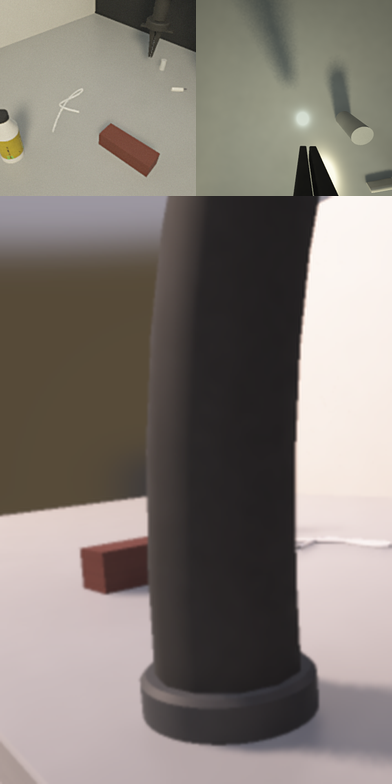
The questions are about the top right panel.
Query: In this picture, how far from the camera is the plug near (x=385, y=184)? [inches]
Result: 5 inches
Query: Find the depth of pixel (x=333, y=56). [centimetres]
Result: 11 centimetres
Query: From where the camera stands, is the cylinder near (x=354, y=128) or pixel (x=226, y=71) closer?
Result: The cylinder near (x=354, y=128)
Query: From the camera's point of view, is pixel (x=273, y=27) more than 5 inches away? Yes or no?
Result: No
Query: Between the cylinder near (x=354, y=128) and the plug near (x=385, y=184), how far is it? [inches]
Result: 5 inches
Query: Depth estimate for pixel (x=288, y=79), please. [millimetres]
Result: 115 millimetres
